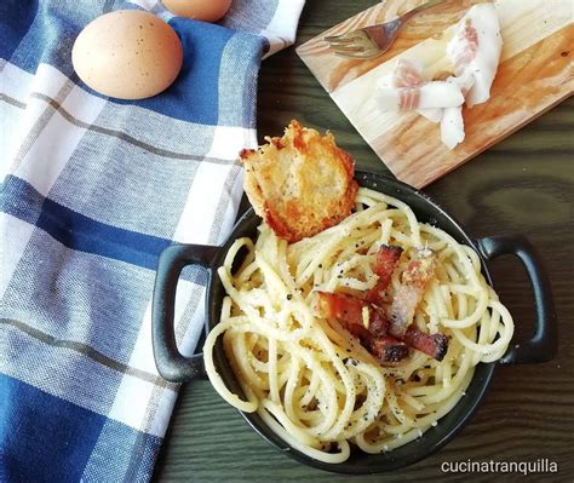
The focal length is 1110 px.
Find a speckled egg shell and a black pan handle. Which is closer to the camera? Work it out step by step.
Speckled egg shell: pixel (127, 55), depth ≈ 63.9 cm
Black pan handle: pixel (167, 308), depth ≈ 53.9 cm
Comparison: 53.9 < 63.9
Closer: black pan handle
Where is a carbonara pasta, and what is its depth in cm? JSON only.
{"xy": [327, 355], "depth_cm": 53.3}
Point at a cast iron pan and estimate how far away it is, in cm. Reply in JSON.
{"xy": [424, 213], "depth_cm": 57.6}
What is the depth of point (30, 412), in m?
0.579
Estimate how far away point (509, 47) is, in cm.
68.6
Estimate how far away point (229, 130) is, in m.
0.657
